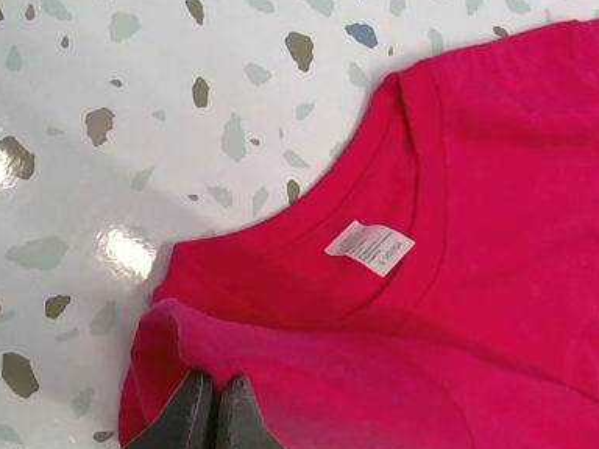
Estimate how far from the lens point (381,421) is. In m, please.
roughly 0.304 m
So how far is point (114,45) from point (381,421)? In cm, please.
roughly 22.0 cm
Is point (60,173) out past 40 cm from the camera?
no
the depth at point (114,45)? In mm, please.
roughly 271 mm
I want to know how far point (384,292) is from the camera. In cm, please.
roughly 32.9 cm
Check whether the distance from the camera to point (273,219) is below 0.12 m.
no
